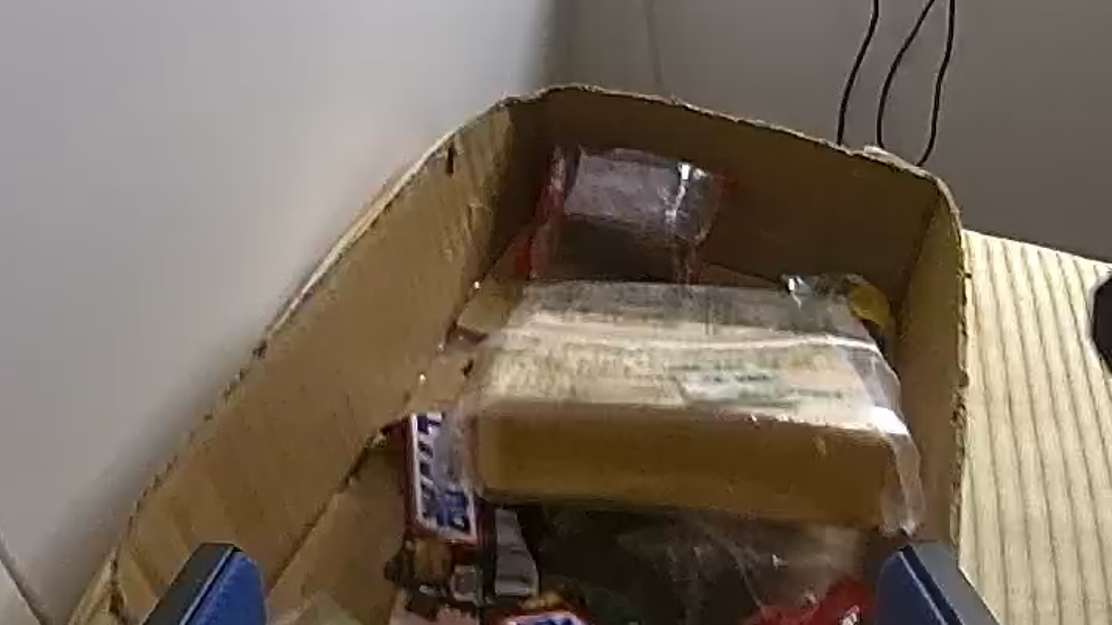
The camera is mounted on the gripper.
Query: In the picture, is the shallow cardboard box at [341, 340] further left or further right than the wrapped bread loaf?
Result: left
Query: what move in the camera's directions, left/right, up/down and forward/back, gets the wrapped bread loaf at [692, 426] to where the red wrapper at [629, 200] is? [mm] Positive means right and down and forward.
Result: [-8, -67, 112]
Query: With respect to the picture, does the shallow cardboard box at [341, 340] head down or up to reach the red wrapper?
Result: up
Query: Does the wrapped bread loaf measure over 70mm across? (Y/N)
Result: Y
